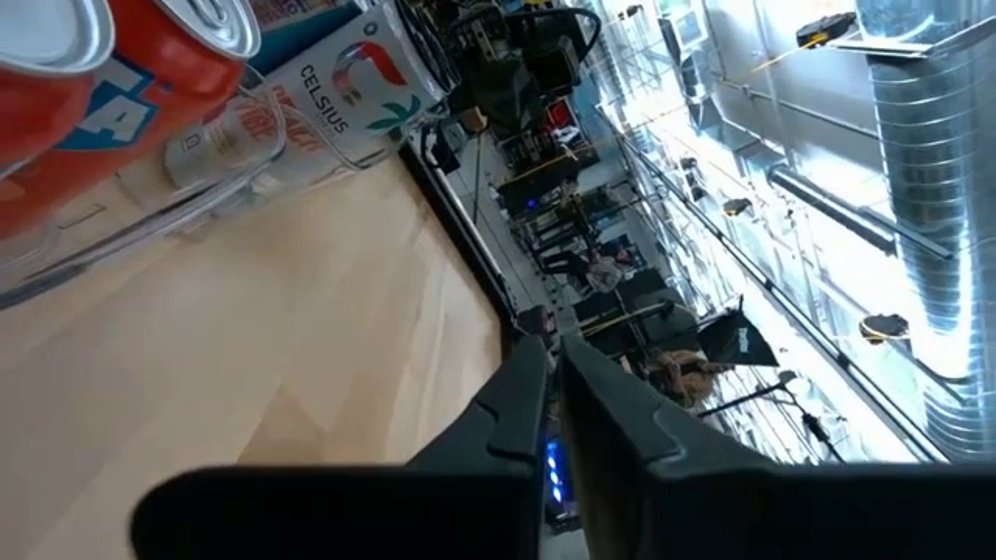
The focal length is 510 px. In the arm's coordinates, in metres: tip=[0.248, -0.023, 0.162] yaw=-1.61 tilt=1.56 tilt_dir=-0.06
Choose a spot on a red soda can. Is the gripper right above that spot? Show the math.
Red soda can: at (56, 31)
Where the gripper would land: below the picture
Offset right in the picture ≈ -0.103 m
Offset up in the picture ≈ 0.017 m
Picture right, in the arm's axes = (cos(yaw), sin(yaw)) = (cos(-1.61), sin(-1.61)) = (-0.039, -0.999)
Picture up, in the arm's axes = (-sin(yaw), cos(yaw)) = (0.999, -0.039)
Move = offset right × picture right + offset up × picture up = -0.103 × (-0.039, -0.999) + 0.017 × (0.999, -0.039) = (0.021, 0.102) m
Goal = tip + move = (0.248, -0.023) + (0.021, 0.102) = (0.269, 0.079) m
Distance to move = √(0.021² + 0.102²) = 0.104 m
Lined up (within 0.02 m)? 0.104 ≥ 0.02, so no
